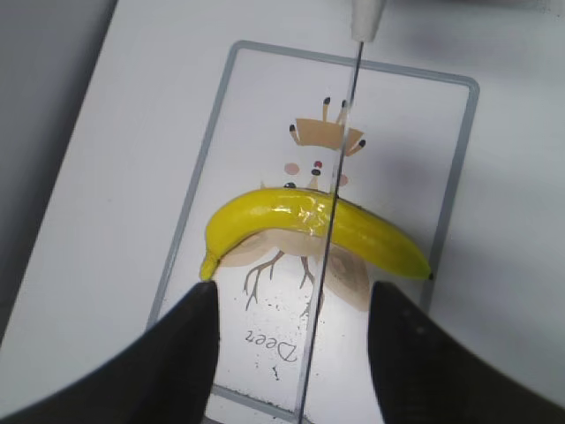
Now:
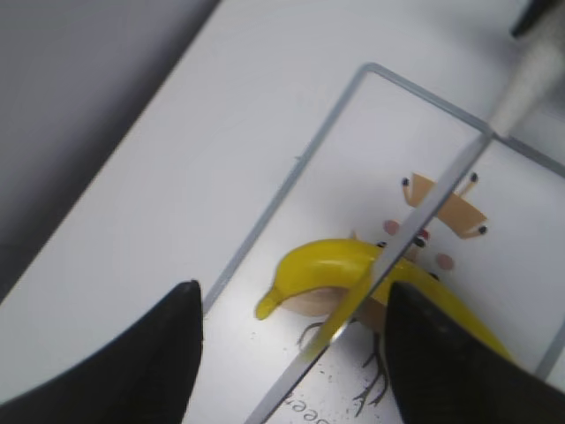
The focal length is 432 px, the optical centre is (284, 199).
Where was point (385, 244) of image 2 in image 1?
[291, 184]
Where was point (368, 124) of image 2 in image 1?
[248, 88]
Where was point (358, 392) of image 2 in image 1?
[303, 309]
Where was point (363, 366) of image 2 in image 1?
[300, 287]
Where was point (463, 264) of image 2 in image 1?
[355, 178]
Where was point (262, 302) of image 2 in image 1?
[203, 266]
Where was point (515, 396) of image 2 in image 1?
on the gripper
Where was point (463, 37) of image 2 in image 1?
out of view
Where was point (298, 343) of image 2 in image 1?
[244, 290]
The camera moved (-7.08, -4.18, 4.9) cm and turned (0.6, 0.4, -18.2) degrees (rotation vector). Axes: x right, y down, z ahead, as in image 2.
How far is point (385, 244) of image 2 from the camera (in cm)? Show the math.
Same point in image 1: (291, 184)
Lens distortion: small
Without the rotation = (291, 184) rotated by (-0.6, -0.4, 18.2) degrees = (292, 191)
Parallax in x = 292 - 385 = -93 px
Pixels from centre = 292 - 284 = 8 px
Depth = (focal length * move right - pixels from centre * move ahead) / parallax = (432 * (-7.08) - 8 * 4.9) / (-93) = (-3058.56 - 39.2) / (-93) = -3097.76 / (-93) = 33.3 cm
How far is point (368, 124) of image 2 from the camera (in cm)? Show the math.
Same point in image 1: (248, 88)
Lens distortion: small
Without the rotation = (248, 88) rotated by (-0.6, -0.4, 18.2) degrees = (281, 87)
Parallax in x = 281 - 368 = -87 px
Pixels from centre = 281 - 284 = -3 px
Depth = (focal length * move right - pixels from centre * move ahead) / parallax = (432 * (-7.08) - (-3) * 4.9) / (-87) = (-3058.56 - (-14.7)) / (-87) = -3043.86 / (-87) = 35.0 cm
